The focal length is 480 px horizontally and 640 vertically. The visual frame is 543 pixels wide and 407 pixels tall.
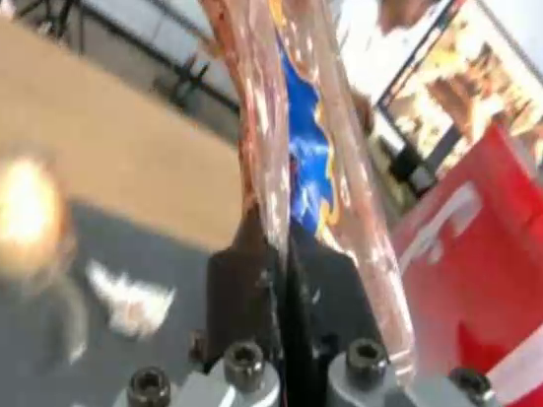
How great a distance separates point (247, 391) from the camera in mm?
92

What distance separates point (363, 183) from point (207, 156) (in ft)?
1.749

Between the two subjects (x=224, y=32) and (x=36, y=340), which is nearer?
(x=224, y=32)

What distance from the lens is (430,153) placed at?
1.631 meters

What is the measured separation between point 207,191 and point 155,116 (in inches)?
4.48

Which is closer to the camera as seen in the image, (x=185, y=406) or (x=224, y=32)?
(x=185, y=406)

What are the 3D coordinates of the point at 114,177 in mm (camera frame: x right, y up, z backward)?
(-168, 20, -505)

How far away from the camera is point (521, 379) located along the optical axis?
333 millimetres

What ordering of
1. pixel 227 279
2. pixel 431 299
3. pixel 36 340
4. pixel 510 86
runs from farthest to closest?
1. pixel 510 86
2. pixel 431 299
3. pixel 36 340
4. pixel 227 279

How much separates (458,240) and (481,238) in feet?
0.069

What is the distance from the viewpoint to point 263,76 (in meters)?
0.144

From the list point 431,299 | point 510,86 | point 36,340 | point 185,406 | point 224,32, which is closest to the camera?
point 185,406

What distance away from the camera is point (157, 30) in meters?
3.220

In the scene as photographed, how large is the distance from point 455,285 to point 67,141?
38.4cm

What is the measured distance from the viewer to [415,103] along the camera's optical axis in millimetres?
1606

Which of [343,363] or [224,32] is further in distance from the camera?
[224,32]

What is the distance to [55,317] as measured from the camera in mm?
333

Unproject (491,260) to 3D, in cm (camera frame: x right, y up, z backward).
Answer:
(16.3, -3.3, -37.3)

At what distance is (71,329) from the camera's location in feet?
1.106

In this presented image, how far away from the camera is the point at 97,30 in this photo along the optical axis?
9.186ft

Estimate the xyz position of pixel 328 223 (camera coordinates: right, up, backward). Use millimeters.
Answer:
(18, -5, -161)
